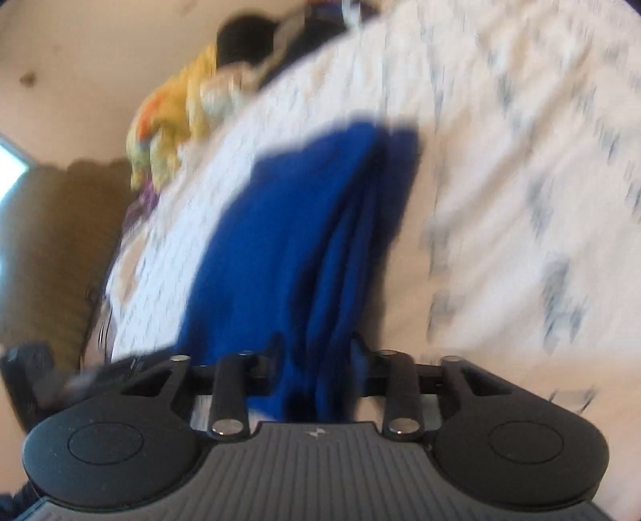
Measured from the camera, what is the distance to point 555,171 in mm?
127

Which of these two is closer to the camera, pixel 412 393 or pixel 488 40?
pixel 412 393

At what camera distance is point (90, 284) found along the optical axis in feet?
3.702

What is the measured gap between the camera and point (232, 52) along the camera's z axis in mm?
775

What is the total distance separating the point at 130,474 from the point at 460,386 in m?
0.081

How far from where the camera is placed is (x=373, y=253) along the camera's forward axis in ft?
0.638

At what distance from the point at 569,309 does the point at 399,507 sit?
12.2cm

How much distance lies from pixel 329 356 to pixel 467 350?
0.067 metres

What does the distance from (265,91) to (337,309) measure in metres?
0.726

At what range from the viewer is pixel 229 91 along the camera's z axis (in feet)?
2.389

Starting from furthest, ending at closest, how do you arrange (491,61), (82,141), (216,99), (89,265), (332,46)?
(82,141), (89,265), (216,99), (332,46), (491,61)

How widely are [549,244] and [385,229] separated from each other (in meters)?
0.107

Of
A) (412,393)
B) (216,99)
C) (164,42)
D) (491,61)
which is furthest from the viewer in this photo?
(164,42)

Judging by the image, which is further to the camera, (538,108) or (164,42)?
(164,42)

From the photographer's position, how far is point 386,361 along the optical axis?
0.093 metres

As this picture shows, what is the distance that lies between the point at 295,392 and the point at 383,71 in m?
0.373

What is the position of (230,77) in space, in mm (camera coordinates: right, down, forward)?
(-262, -577, 742)

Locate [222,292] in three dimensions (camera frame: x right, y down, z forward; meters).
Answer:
(-0.079, 0.020, 0.240)

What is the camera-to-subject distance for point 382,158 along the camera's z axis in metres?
0.204

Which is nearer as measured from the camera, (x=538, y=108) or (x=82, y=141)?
(x=538, y=108)

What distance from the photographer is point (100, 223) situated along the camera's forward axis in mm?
1298

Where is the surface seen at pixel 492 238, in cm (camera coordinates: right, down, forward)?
(9.5, -1.7, 14.3)

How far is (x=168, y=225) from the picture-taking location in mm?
606
